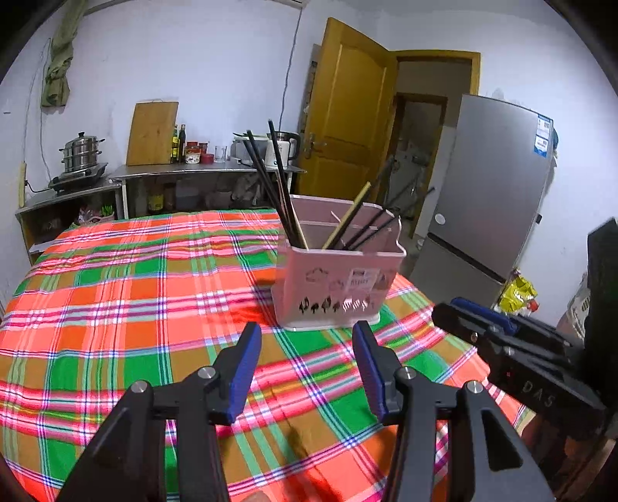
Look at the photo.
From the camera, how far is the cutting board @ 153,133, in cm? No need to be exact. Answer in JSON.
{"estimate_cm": 111}

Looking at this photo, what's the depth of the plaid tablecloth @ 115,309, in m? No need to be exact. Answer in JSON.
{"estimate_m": 0.24}

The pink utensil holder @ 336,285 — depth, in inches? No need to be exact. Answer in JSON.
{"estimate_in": 11}

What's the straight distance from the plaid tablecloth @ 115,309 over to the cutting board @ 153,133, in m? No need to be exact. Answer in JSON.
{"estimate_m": 1.44}

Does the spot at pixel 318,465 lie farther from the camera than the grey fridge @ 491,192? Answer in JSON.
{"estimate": false}

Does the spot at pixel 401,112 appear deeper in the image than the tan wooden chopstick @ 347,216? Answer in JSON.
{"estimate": true}

